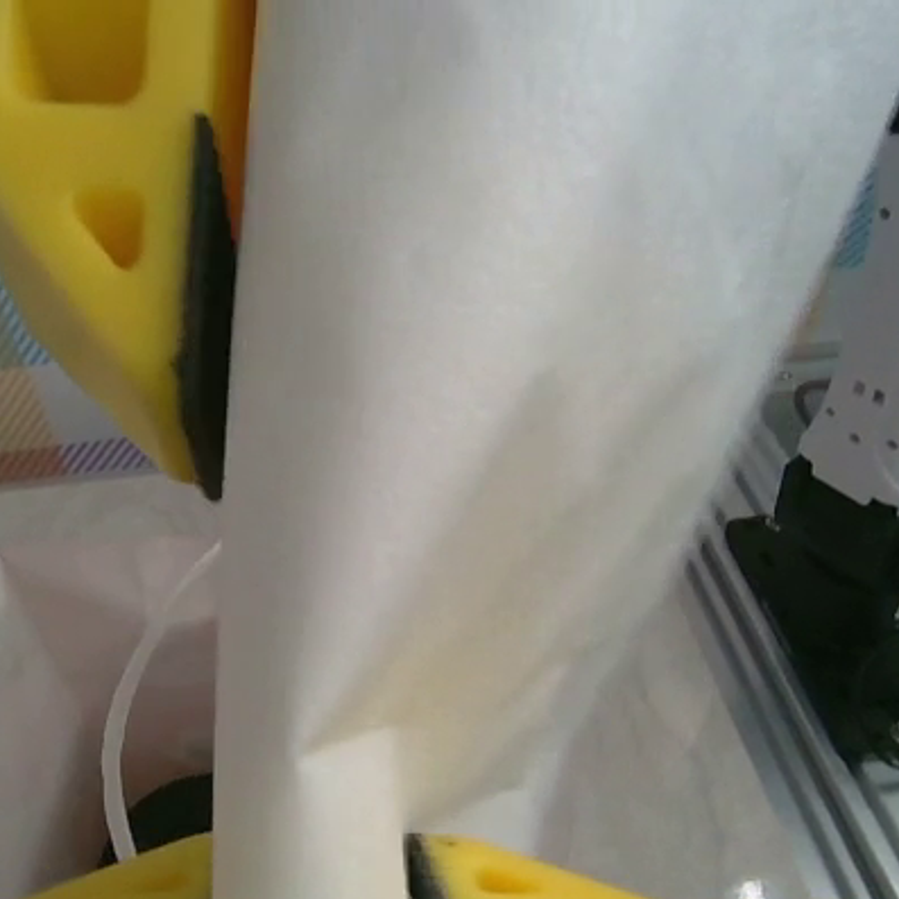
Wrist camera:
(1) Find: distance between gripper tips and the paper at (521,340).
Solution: 5.9 centimeters
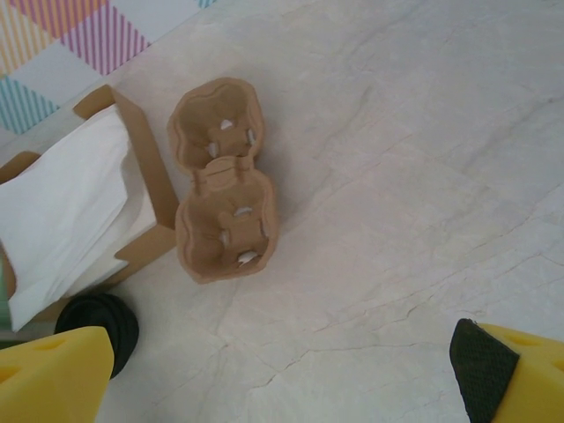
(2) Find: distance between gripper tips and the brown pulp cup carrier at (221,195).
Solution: 26.5 centimeters
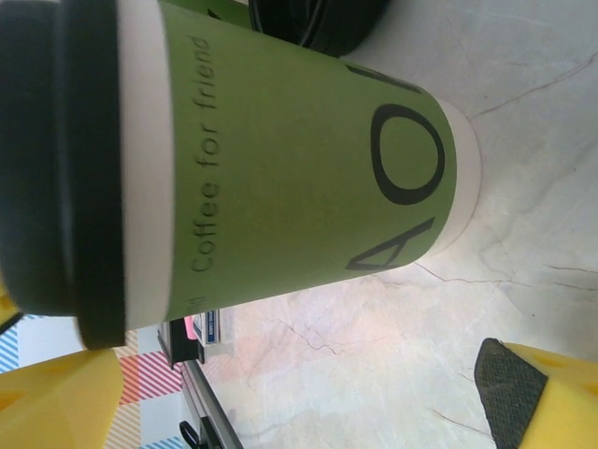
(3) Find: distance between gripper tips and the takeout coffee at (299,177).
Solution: 4.8 centimeters
